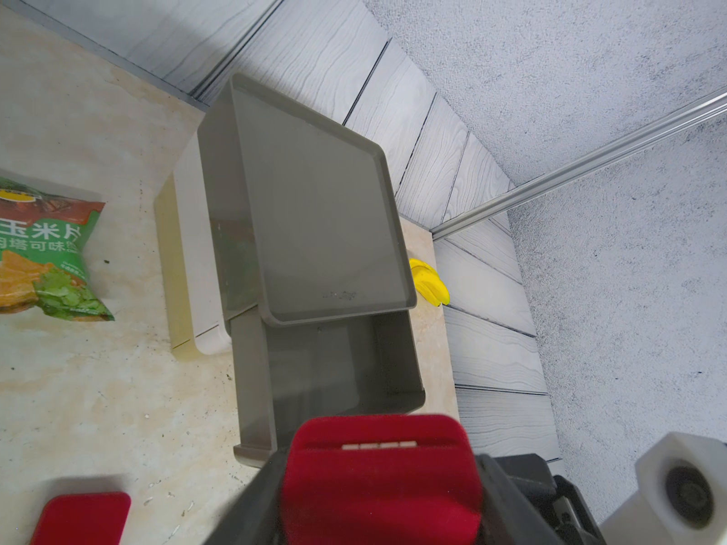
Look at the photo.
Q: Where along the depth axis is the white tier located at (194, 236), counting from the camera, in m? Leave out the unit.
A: 0.304
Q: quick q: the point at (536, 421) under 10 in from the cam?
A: nope
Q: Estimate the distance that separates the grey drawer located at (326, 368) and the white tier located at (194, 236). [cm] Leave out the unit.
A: 18.0
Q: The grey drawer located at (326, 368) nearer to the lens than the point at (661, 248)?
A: yep
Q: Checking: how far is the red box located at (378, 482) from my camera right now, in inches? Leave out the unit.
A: 2.7
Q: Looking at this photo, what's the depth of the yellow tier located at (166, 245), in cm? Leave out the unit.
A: 35.9
